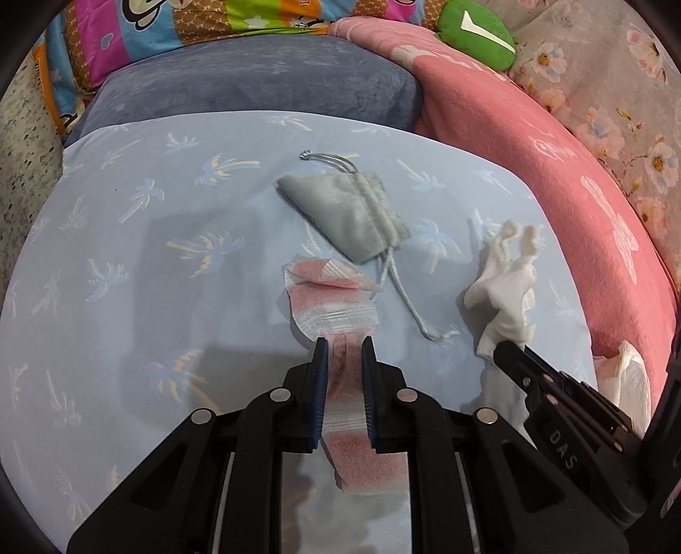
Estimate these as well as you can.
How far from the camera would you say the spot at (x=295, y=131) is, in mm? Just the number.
234
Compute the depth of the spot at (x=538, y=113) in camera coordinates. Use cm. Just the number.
48.7
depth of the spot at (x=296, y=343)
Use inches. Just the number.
5.6
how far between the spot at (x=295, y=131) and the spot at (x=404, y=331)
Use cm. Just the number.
21.7
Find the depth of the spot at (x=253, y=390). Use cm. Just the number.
12.6
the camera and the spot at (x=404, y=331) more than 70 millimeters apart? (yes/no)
yes
